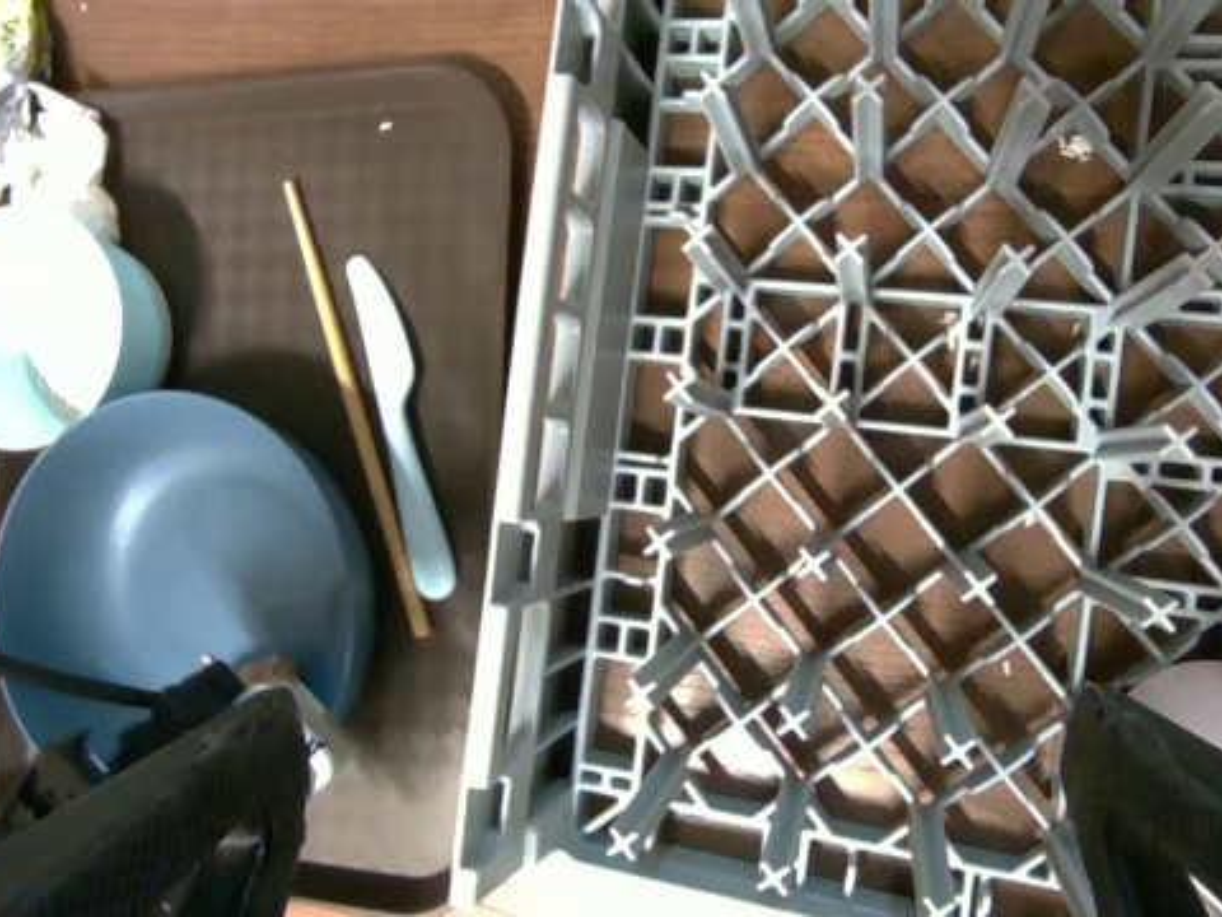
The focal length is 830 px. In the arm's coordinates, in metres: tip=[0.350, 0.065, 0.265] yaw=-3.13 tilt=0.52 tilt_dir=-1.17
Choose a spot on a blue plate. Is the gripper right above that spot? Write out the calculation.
Blue plate: pixel (176, 556)
Where the gripper would land: (826, 570)
Gap right in the picture: about -0.337 m
Gap up in the picture: about -0.002 m
Picture right, in the arm's axes = (cos(yaw), sin(yaw)) = (cos(-3.13), sin(-3.13)) = (-1.000, -0.012)
Picture up, in the arm's axes = (-sin(yaw), cos(yaw)) = (0.012, -1.000)
Move = gap right * picture right + gap up * picture up = -0.337 * (-1.000, -0.012) + (-0.002) * (0.012, -1.000) = (0.337, 0.006) m
Goal = tip + move = (0.350, 0.065) + (0.337, 0.006) = (0.687, 0.071) m
Length of the move = sqrt(0.337^2 + 0.006^2) = 0.337 m
Lined up (within 0.02 m)? 0.337 >= 0.02, so no
